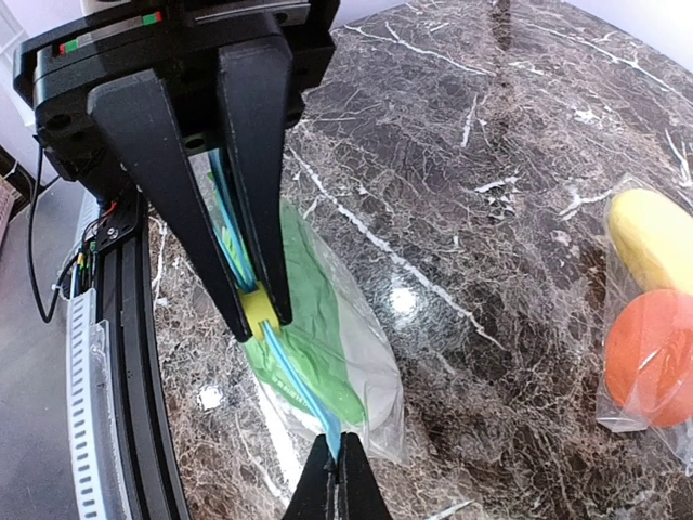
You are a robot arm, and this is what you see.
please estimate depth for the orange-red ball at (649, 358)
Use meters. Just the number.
0.126

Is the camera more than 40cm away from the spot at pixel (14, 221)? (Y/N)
Y

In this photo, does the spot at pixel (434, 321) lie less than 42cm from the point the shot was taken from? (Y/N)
Y

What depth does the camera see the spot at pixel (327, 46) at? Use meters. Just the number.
0.111

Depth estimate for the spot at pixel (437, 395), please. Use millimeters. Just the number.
213

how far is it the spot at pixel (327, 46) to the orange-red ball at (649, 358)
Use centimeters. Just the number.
19.0

